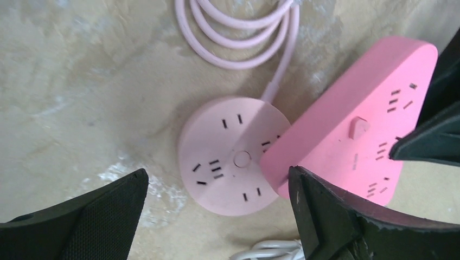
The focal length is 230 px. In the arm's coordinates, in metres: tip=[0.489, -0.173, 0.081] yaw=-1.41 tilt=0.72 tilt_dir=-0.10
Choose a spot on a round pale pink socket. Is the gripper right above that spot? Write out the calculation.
Round pale pink socket: pixel (228, 157)
Where the gripper would land: (213, 156)
Gap right in the image ~ 0.012 m
Gap up in the image ~ -0.001 m
Image right, in the arm's axes = (cos(yaw), sin(yaw)) = (cos(-1.41), sin(-1.41)) = (0.160, -0.987)
Image up, in the arm's axes = (-sin(yaw), cos(yaw)) = (0.987, 0.160)
Move = gap right * image right + gap up * image up = 0.012 * (0.160, -0.987) + (-0.001) * (0.987, 0.160) = (0.001, -0.012) m
New position = tip + move = (0.489, -0.173) + (0.001, -0.012) = (0.490, -0.185) m
Distance to move = sqrt(0.001**2 + (-0.012)**2) = 0.012 m
Lined up (within 0.02 m)? 0.012 < 0.02, so yes
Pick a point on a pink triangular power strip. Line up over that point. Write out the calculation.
Pink triangular power strip: pixel (353, 141)
Where the gripper would land: (213, 156)
Gap right in the image ~ 0.088 m
Gap up in the image ~ 0.018 m
Image right, in the arm's axes = (cos(yaw), sin(yaw)) = (cos(-1.41), sin(-1.41)) = (0.160, -0.987)
Image up, in the arm's axes = (-sin(yaw), cos(yaw)) = (0.987, 0.160)
Move = gap right * image right + gap up * image up = 0.088 * (0.160, -0.987) + 0.018 * (0.987, 0.160) = (0.032, -0.084) m
New position = tip + move = (0.489, -0.173) + (0.032, -0.084) = (0.521, -0.257) m
Distance to move = sqrt(0.032**2 + (-0.084)**2) = 0.090 m
Lined up to begin with (within 0.02 m)? 0.090 >= 0.02, so no
